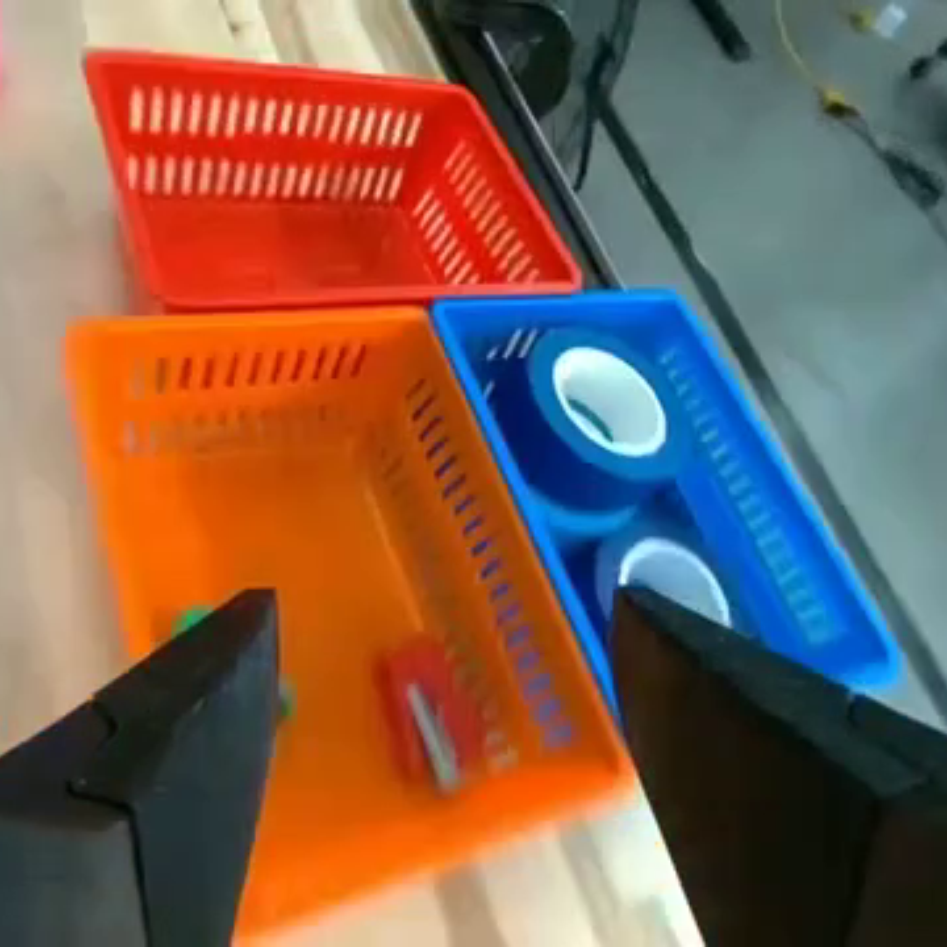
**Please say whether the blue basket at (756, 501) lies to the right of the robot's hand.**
yes

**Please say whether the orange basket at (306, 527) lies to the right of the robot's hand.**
no

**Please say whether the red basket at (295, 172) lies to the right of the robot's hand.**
no

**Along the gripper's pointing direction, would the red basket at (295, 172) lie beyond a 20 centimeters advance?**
yes

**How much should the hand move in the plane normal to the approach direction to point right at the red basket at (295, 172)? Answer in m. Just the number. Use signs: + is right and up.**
(-0.043, 0.049)

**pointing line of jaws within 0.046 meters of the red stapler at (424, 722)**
no

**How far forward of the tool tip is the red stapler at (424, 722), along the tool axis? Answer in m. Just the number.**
0.105

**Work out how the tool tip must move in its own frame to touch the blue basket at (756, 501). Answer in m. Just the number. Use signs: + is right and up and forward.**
(0.121, -0.057, 0.178)

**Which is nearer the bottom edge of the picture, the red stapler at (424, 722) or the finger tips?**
the red stapler at (424, 722)

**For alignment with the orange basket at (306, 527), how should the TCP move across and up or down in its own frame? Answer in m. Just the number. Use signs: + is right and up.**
(-0.033, -0.058)

